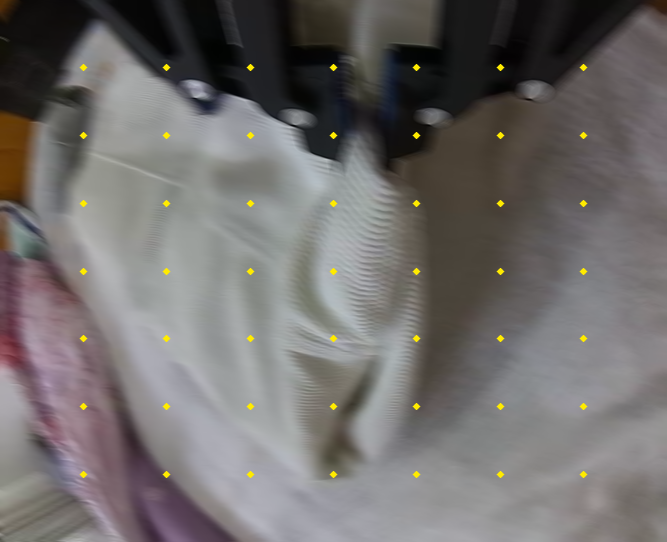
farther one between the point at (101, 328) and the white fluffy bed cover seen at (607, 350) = point at (101, 328)
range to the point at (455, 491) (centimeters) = 20
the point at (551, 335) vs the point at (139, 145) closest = point at (551, 335)
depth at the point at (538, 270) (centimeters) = 16
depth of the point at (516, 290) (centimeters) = 17
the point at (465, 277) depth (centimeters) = 18
